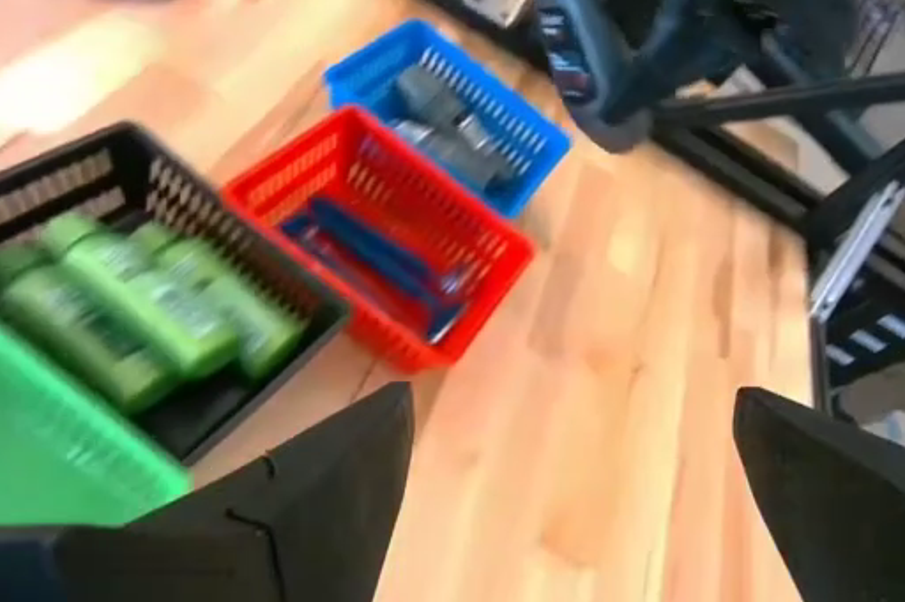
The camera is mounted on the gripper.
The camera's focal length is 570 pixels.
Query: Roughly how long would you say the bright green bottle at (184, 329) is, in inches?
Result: 4.1 inches
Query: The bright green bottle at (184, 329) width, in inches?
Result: 1.2 inches
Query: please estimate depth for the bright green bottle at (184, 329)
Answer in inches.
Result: 10.8 inches
